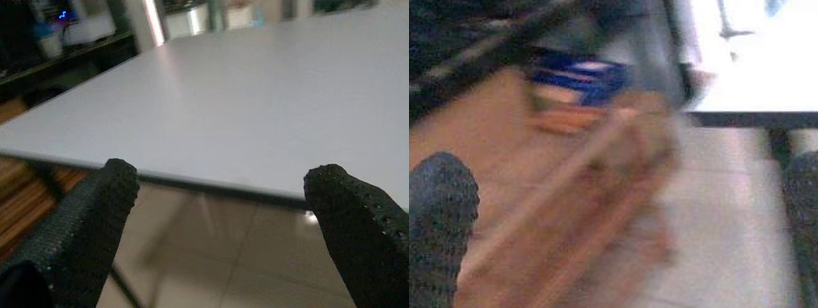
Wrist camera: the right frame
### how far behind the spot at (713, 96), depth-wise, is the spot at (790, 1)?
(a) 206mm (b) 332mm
(a) 206mm

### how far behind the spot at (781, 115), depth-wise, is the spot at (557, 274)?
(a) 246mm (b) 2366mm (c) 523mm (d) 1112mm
(c) 523mm

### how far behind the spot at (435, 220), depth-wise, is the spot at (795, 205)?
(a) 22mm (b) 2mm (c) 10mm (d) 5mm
(a) 22mm

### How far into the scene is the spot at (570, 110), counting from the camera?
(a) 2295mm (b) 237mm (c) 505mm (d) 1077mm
(d) 1077mm

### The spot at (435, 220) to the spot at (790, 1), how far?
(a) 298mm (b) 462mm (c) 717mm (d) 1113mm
(c) 717mm

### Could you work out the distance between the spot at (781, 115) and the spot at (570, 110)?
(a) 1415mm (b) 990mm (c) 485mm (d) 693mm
(d) 693mm

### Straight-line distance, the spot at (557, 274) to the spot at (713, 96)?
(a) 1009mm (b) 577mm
(b) 577mm

